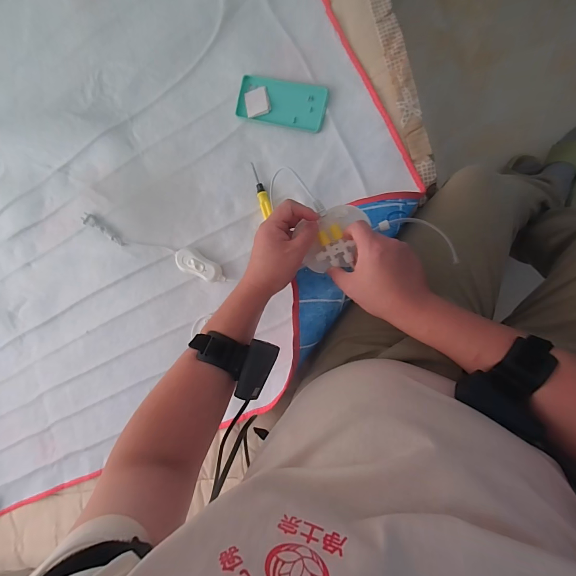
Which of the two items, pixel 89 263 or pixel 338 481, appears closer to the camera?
pixel 338 481

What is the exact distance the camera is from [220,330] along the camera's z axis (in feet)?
1.248

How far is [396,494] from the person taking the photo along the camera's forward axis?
0.761 ft

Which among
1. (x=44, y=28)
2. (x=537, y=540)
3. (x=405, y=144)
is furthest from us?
(x=44, y=28)

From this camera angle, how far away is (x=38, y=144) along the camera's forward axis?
2.223ft

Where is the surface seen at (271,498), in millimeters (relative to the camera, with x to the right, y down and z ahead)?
(-12, 148, 229)

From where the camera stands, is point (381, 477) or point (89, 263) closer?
point (381, 477)

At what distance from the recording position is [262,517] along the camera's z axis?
215 millimetres

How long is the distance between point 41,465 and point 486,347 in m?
0.880

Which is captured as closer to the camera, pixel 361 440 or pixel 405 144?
pixel 361 440

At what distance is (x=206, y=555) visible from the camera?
7.55 inches

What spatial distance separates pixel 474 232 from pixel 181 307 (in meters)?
0.511

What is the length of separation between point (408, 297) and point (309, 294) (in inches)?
5.73

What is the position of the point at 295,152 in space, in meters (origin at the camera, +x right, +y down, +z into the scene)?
(0.014, -0.244, 0.546)

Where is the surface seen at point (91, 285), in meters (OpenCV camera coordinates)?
(-0.418, -0.008, 0.673)

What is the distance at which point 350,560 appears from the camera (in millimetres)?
186

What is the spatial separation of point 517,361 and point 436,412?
9.5 cm

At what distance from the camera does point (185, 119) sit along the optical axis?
0.593m

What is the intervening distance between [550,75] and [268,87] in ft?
2.738

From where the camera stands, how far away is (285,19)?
0.517 meters

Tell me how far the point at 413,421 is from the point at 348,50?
55.2 centimetres

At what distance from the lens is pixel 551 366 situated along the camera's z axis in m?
0.279

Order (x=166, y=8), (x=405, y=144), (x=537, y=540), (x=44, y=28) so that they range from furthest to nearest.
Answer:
1. (x=44, y=28)
2. (x=166, y=8)
3. (x=405, y=144)
4. (x=537, y=540)
